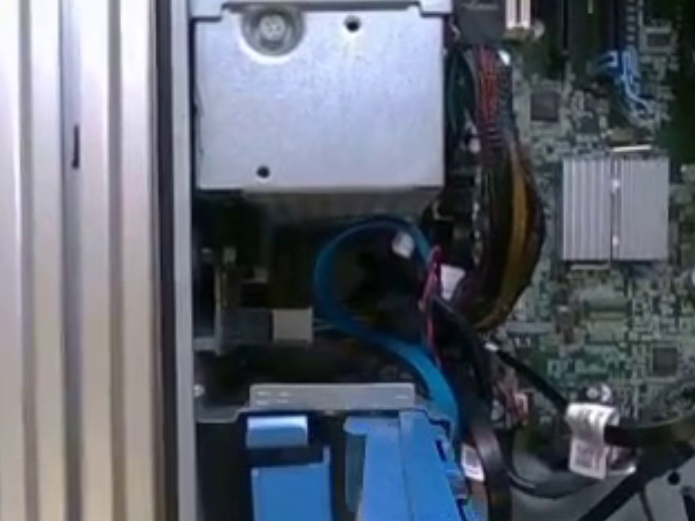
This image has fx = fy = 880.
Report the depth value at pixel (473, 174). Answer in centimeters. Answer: Pixel (473, 174) is at a depth of 35.9 centimeters.
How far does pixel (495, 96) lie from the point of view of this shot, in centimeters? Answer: Pixel (495, 96) is at a depth of 29.6 centimeters.
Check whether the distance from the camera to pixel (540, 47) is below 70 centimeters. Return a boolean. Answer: true
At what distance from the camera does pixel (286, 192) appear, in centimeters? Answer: The distance from the camera to pixel (286, 192) is 22.6 centimeters.
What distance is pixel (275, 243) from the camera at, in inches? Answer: From where the picture was taken, pixel (275, 243) is about 11.6 inches away.
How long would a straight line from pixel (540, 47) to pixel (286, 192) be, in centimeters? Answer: Measured point to point, pixel (540, 47) and pixel (286, 192) are 18.6 centimeters apart.
